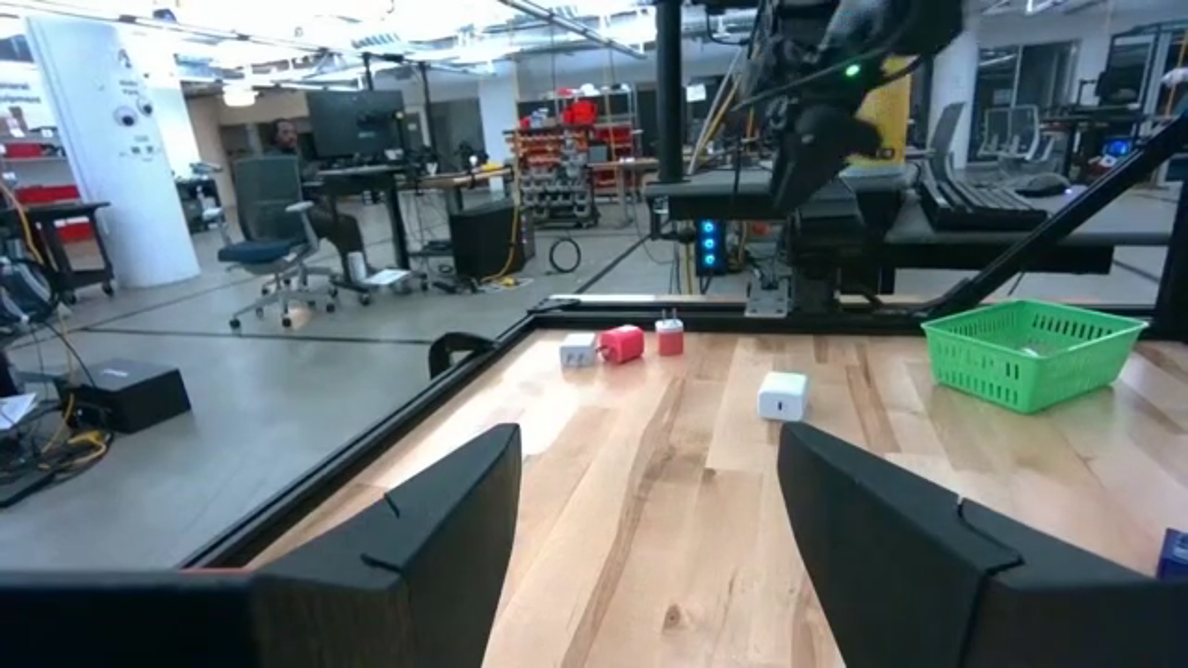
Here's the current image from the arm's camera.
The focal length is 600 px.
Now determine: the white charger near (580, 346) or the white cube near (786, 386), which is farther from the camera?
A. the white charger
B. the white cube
A

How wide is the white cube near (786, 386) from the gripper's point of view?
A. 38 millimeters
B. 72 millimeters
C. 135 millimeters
A

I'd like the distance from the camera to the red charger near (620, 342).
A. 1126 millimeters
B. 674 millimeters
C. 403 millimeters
B

